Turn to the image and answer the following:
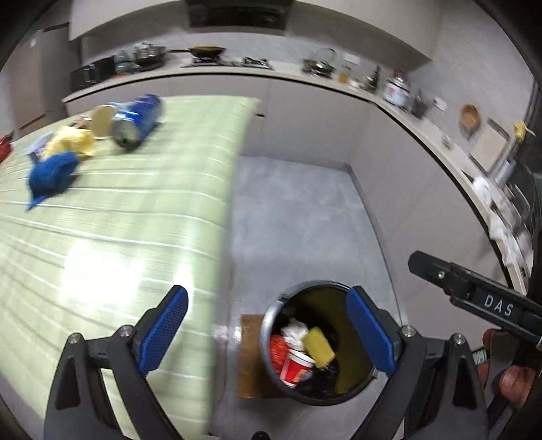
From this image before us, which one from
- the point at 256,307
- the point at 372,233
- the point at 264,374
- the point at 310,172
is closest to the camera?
the point at 264,374

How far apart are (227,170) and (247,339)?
44.8cm

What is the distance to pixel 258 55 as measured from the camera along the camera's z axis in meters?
1.439

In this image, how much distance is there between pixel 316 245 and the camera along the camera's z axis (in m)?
1.285

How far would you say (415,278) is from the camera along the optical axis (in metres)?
0.921

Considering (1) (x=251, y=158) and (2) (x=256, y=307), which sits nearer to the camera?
(2) (x=256, y=307)

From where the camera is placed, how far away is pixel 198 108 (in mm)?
373

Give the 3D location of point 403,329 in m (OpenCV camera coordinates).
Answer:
(0.059, 0.042, 0.066)

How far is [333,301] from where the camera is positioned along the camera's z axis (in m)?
0.413

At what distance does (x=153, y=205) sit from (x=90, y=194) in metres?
0.106

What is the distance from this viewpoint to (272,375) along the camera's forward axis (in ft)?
0.882

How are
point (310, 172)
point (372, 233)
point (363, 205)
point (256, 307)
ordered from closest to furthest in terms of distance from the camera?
point (256, 307), point (372, 233), point (363, 205), point (310, 172)

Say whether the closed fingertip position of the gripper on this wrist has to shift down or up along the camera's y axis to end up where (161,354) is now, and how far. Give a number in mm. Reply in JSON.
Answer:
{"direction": "down", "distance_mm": 21}

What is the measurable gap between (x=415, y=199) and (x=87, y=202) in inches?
53.06

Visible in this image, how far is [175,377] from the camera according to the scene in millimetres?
104

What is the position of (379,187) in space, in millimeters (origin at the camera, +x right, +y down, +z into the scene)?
(854, -321, 1335)

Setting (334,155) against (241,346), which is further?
(334,155)

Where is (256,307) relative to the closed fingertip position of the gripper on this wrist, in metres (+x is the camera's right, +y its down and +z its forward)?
(-0.037, 0.351, 0.865)

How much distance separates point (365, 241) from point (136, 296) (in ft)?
4.872

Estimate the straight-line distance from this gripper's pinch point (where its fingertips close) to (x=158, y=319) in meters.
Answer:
0.071

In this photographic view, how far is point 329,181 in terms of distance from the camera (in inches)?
68.73

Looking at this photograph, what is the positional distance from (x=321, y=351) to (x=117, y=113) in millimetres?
647

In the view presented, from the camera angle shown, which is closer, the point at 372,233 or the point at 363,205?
the point at 372,233

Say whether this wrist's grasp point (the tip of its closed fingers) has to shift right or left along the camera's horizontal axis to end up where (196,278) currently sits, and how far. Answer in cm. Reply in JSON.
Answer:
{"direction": "left", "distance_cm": 5.4}

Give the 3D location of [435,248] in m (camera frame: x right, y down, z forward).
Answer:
(0.879, 0.092, 0.791)

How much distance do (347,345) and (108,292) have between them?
1.597 feet

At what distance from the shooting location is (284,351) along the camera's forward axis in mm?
447
